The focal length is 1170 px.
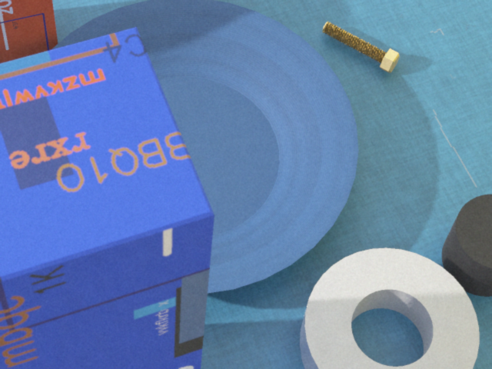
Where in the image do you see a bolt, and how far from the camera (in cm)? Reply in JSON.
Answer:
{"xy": [363, 47], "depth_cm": 53.0}

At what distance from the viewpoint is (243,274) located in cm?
45.7

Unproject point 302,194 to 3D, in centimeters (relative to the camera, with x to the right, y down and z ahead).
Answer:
(2.3, 0.4, 48.5)

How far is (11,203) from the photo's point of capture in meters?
0.264

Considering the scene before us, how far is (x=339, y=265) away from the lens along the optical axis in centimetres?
46.2

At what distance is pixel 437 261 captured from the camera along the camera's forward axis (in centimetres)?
48.7

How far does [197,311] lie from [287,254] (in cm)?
15.1

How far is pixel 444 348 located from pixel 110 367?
0.167 metres

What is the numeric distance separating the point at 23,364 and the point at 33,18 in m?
0.228

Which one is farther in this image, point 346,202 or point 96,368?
point 346,202

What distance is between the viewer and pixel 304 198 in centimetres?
48.3

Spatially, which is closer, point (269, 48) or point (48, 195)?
point (48, 195)

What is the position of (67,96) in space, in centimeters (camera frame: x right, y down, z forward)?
(-4.3, -2.1, 27.8)

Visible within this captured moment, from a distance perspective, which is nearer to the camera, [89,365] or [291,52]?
[89,365]

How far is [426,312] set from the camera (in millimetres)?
456

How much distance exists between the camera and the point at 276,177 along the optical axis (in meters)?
0.497

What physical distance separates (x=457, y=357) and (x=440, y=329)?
0.013 meters

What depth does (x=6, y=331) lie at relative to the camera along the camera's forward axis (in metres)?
0.279
